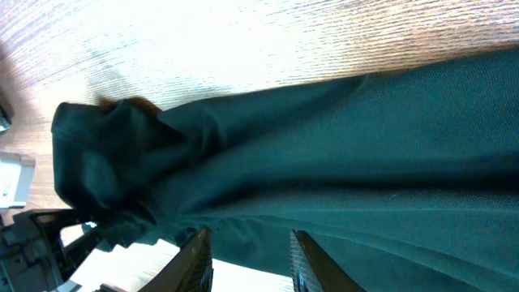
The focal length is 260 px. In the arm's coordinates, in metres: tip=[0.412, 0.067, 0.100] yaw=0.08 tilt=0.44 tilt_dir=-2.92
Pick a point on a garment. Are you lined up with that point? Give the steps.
Garment: pixel (366, 161)
Going straight down, the gripper lands at: (321, 134)
Gap right in the picture ≈ 0.031 m
Gap up in the picture ≈ -0.014 m
Picture right, in the arm's axes = (cos(yaw), sin(yaw)) = (cos(0.08), sin(0.08)) = (0.997, 0.080)
Picture up, in the arm's axes = (-sin(yaw), cos(yaw)) = (-0.080, 0.997)
Move = gap right * picture right + gap up * picture up = 0.031 * (0.997, 0.080) + (-0.014) * (-0.080, 0.997) = (0.032, -0.011) m
Target = tip + move = (0.412, 0.067) + (0.032, -0.011) = (0.444, 0.056) m
Length of the move = sqrt(0.032^2 + (-0.011)^2) = 0.034 m
Lined up (within 0.02 m)? 0.034 >= 0.02, so no
